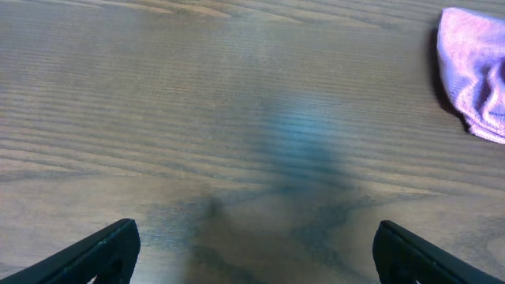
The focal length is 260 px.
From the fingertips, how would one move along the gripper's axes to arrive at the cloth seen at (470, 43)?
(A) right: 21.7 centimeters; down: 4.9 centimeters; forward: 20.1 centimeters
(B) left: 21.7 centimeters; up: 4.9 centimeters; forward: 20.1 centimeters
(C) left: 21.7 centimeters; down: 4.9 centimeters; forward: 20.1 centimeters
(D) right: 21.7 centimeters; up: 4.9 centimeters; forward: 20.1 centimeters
D
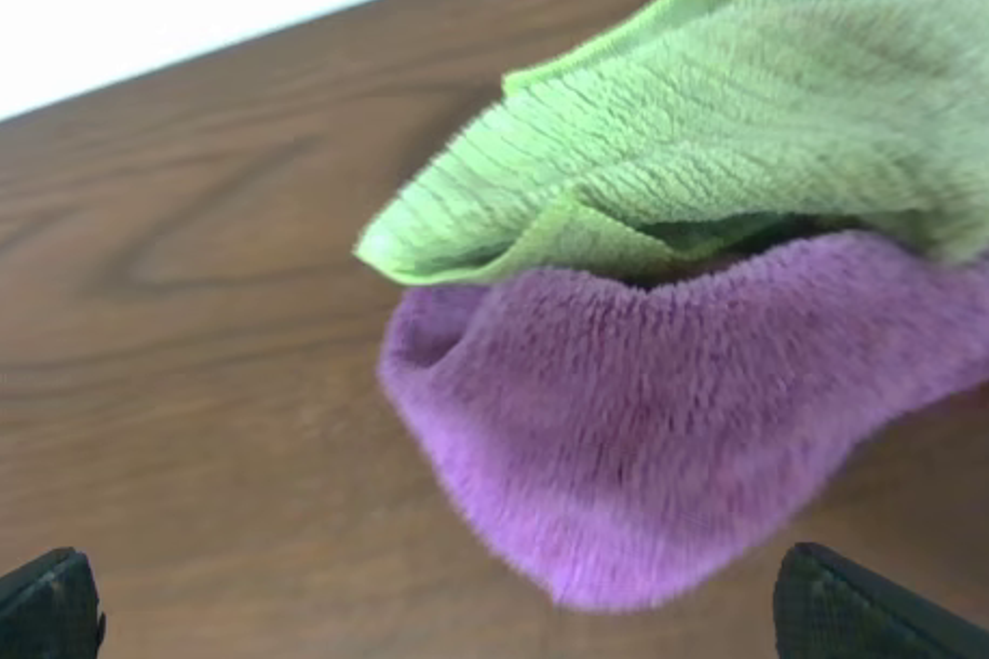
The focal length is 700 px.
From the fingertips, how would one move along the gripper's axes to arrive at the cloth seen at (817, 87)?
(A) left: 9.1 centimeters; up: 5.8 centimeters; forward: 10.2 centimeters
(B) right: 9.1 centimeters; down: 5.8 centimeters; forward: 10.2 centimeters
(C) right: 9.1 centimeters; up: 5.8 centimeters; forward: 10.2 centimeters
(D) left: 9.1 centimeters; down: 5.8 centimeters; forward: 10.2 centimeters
C
